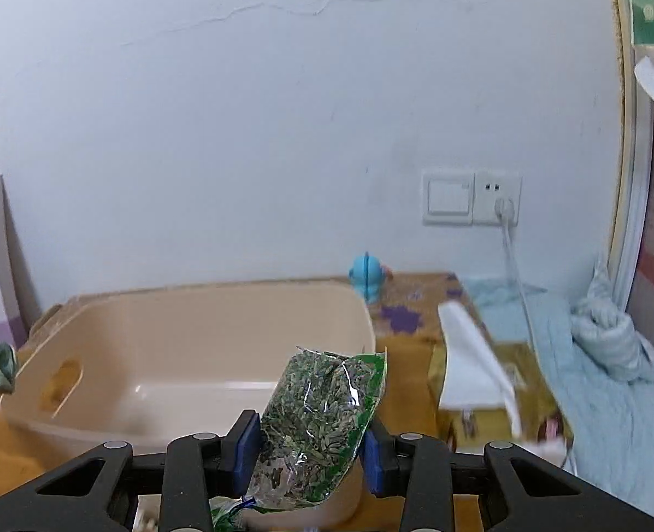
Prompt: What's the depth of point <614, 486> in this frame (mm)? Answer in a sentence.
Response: Point <614, 486> is at a depth of 336 millimetres.

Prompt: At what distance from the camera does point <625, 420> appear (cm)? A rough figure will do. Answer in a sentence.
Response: Seen from the camera, point <625, 420> lies at a depth of 41 centimetres.

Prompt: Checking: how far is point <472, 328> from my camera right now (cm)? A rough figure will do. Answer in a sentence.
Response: The camera is separated from point <472, 328> by 34 centimetres.

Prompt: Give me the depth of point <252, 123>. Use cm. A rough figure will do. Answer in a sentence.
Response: The distance from the camera to point <252, 123> is 61 centimetres.

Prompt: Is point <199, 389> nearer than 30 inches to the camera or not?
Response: yes

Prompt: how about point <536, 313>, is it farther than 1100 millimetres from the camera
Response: no

